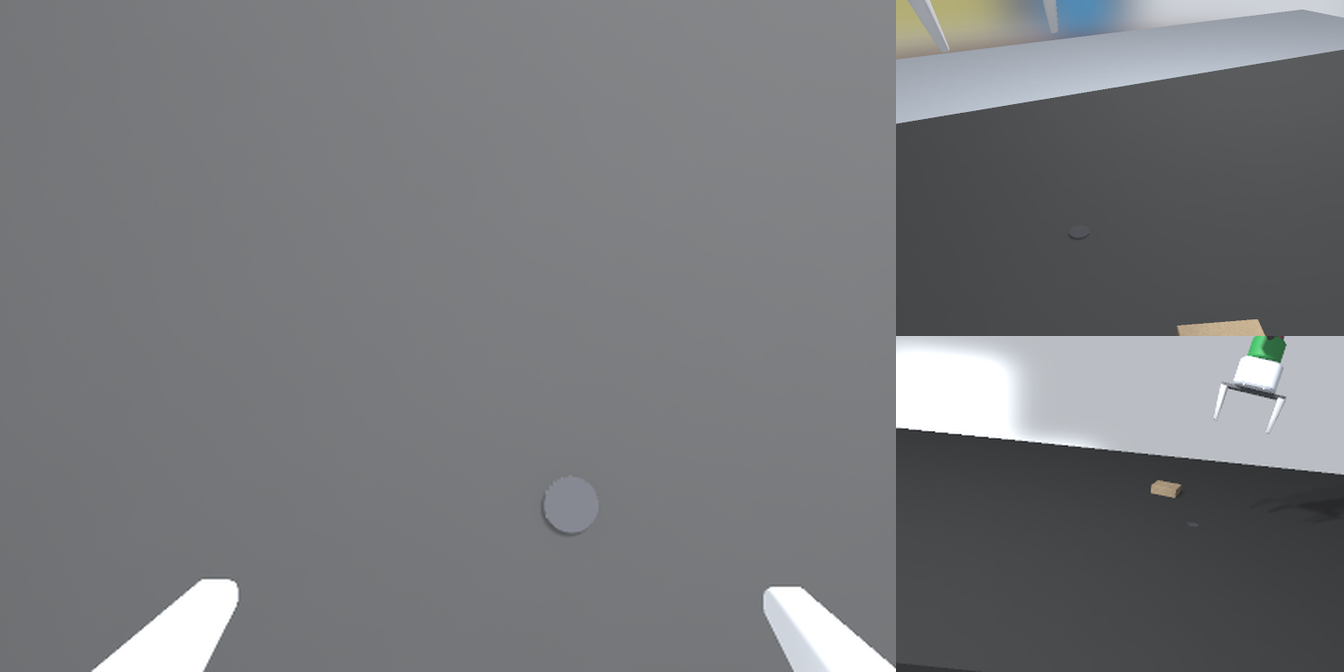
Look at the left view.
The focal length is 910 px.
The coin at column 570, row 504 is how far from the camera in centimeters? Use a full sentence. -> The coin at column 570, row 504 has a depth from the camera of 34.2 cm.
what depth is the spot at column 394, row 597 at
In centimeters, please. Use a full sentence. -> Looking through the camera, the spot at column 394, row 597 is about 33.6 cm away.
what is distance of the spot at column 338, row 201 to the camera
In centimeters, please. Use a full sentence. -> In this image, the depth of the spot at column 338, row 201 is roughly 35.2 cm.
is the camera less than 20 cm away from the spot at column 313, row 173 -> No
